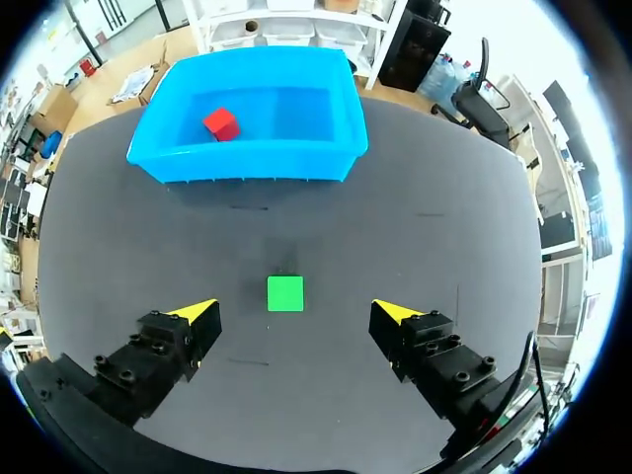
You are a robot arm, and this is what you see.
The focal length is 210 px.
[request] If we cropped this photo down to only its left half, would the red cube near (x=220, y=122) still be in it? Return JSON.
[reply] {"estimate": "yes"}
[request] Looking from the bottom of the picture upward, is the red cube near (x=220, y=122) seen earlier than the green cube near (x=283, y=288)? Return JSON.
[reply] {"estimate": "no"}
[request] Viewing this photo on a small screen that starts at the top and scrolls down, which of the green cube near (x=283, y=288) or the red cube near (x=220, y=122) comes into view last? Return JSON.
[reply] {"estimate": "the green cube"}
